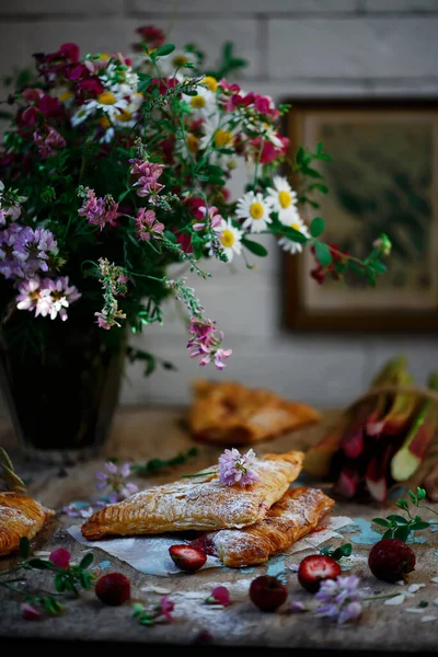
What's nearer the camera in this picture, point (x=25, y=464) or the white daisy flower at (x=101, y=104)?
white daisy flower at (x=101, y=104)
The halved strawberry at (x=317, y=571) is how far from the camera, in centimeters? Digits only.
66.4
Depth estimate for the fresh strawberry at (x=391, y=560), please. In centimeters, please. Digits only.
67.4
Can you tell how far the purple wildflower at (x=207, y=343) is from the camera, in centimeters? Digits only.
72.6
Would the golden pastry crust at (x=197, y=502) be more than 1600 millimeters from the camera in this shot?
No
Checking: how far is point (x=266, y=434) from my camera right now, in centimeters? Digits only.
97.9
